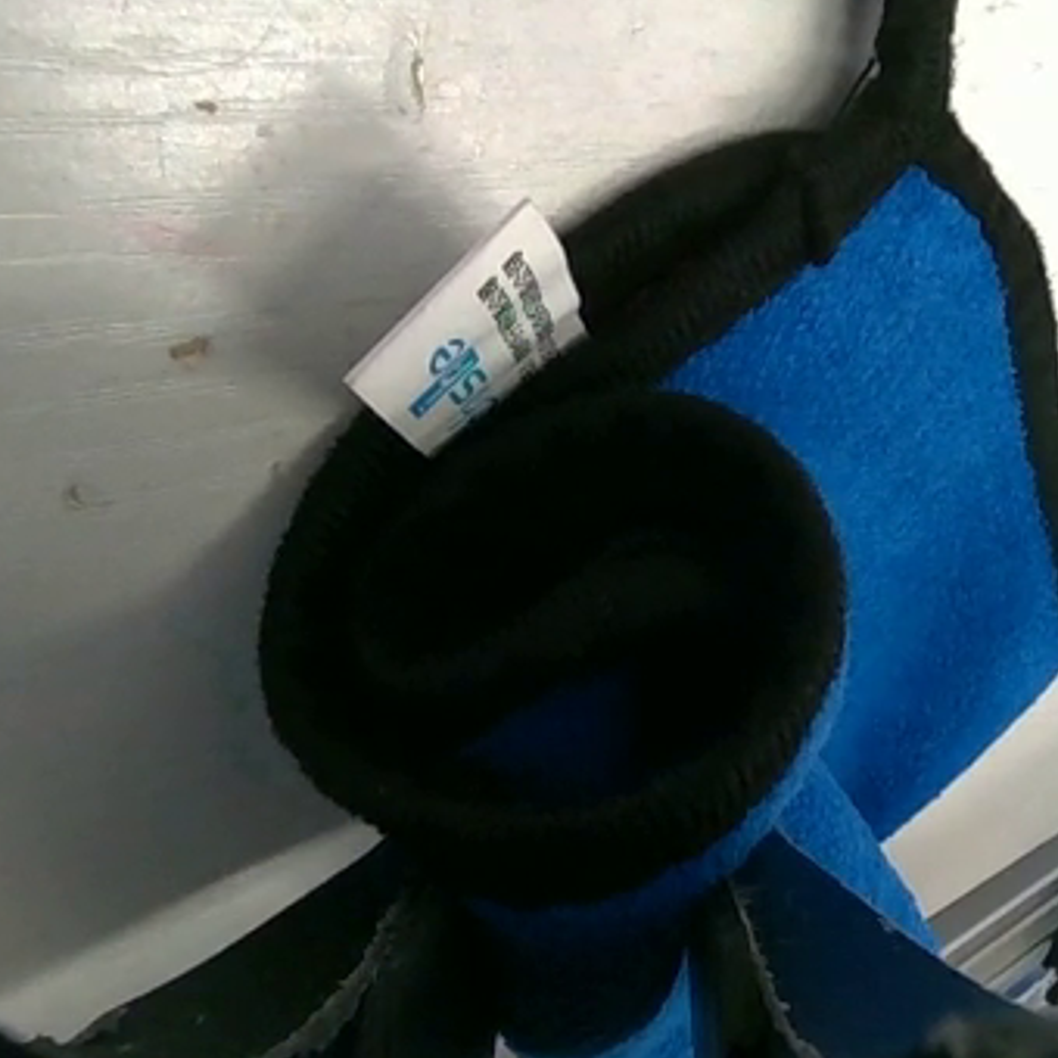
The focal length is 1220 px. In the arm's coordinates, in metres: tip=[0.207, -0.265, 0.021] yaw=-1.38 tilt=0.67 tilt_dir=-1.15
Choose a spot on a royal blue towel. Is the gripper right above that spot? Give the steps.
Royal blue towel: pixel (742, 577)
Going straight down, the gripper lands at: (536, 688)
Gap right in the image ≈ 0.004 m
Gap up in the image ≈ 0.038 m
Image right, in the arm's axes = (cos(yaw), sin(yaw)) = (cos(-1.38), sin(-1.38)) = (0.190, -0.982)
Image up, in the arm's axes = (-sin(yaw), cos(yaw)) = (0.982, 0.190)
Move = gap right * image right + gap up * image up = 0.004 * (0.190, -0.982) + 0.038 * (0.982, 0.190) = (0.038, 0.003) m
Target = tip + move = (0.207, -0.265) + (0.038, 0.003) = (0.245, -0.262) m
Length of the move = sqrt(0.038^2 + 0.003^2) = 0.038 m
Lined up (within 0.02 m)? 0.038 >= 0.02, so no
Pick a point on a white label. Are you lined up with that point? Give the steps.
White label: pixel (499, 318)
Going straight down, the gripper lands at: (536, 688)
Gap right in the image ≈ -0.003 m
Gap up in the image ≈ 0.057 m
Image right, in the arm's axes = (cos(yaw), sin(yaw)) = (cos(-1.38), sin(-1.38)) = (0.190, -0.982)
Image up, in the arm's axes = (-sin(yaw), cos(yaw)) = (0.982, 0.190)
Move = gap right * image right + gap up * image up = -0.003 * (0.190, -0.982) + 0.057 * (0.982, 0.190) = (0.055, 0.014) m
Target = tip + move = (0.207, -0.265) + (0.055, 0.014) = (0.262, -0.251) m
Length of the move = sqrt(0.055^2 + 0.014^2) = 0.057 m
Lined up (within 0.02 m)? 0.057 >= 0.02, so no
